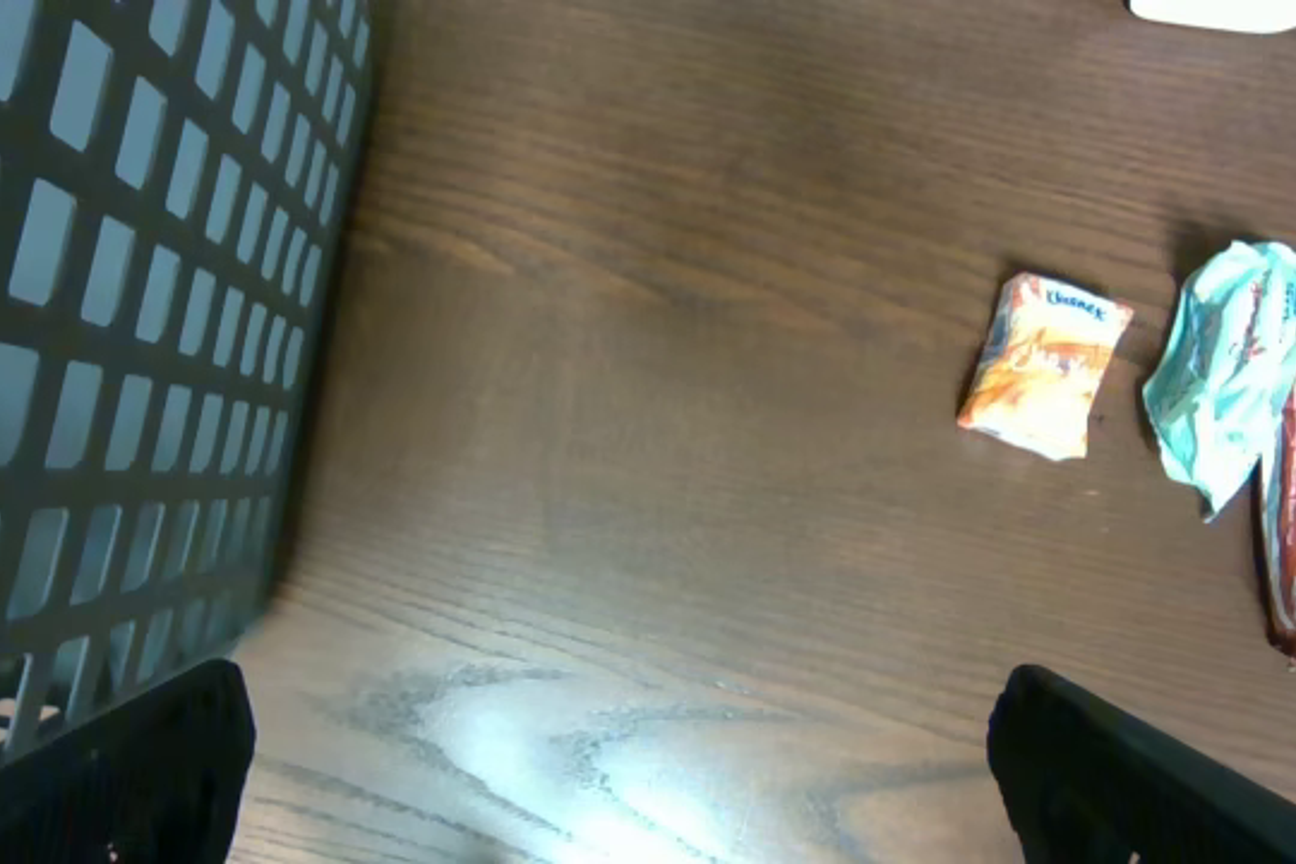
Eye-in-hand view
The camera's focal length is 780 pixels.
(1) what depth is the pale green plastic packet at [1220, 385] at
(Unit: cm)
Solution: Around 32.9 centimeters.
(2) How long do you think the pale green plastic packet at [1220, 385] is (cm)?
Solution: Around 11.3 centimeters.
